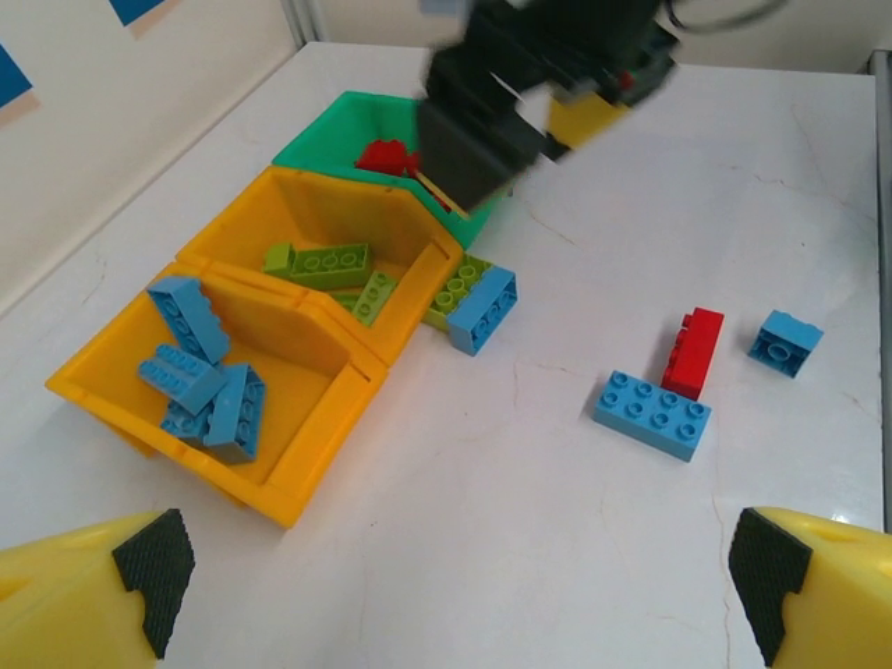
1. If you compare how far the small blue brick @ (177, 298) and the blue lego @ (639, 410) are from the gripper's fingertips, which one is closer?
the blue lego
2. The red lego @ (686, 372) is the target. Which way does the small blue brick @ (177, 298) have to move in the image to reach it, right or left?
right
